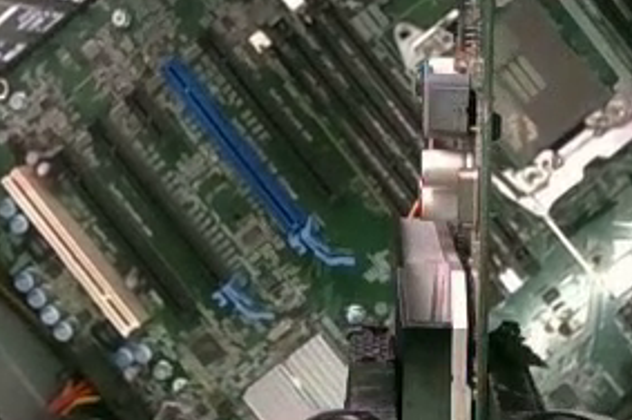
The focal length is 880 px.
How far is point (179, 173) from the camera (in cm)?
38.4
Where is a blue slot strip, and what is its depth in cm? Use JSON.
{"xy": [300, 228], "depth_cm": 37.6}
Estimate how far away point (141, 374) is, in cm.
38.4
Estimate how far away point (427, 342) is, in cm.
13.7
